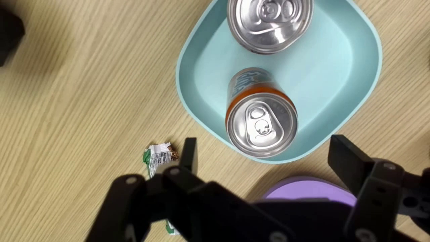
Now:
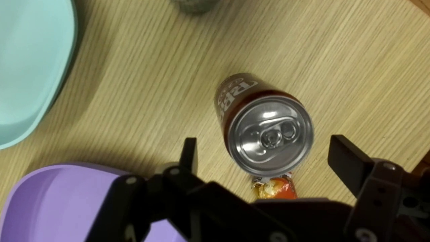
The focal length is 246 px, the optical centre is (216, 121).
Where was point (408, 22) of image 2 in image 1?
out of view
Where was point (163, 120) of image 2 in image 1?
hidden
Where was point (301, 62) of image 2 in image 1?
out of view
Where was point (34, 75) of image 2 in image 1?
hidden
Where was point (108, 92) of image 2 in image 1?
hidden
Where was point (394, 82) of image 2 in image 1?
out of view
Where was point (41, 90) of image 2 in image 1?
hidden
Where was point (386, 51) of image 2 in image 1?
out of view
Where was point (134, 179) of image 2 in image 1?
on the gripper
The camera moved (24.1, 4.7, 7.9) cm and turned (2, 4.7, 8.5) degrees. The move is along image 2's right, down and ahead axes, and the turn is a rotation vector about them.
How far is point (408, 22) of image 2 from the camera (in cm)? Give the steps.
Match in image 1: out of view, so can't triangulate
Depth ≈ 24.7 cm
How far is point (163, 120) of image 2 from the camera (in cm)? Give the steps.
Match in image 1: hidden, so can't triangulate
Depth ≈ 25.9 cm
